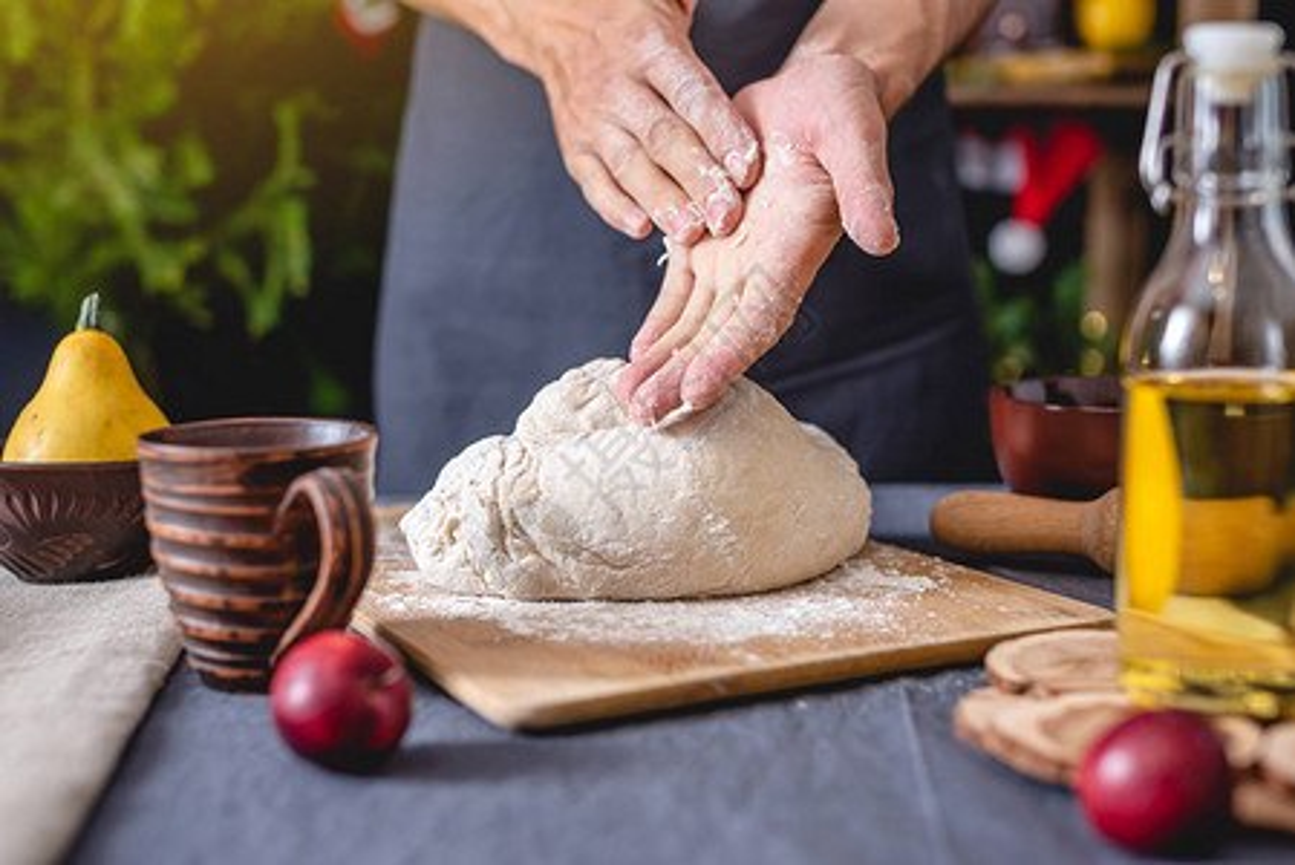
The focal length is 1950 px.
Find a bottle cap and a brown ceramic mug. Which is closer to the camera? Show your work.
Bottle cap: at (1232, 44), depth ≈ 71.0 cm
Brown ceramic mug: at (258, 534), depth ≈ 78.8 cm
Comparison: 71.0 < 78.8
Closer to the camera: bottle cap
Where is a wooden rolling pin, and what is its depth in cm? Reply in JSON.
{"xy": [1031, 526], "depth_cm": 99.4}
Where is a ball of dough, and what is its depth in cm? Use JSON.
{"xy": [638, 500], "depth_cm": 93.8}
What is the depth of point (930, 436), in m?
1.322
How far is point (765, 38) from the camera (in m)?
1.254
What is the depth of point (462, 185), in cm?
135.4
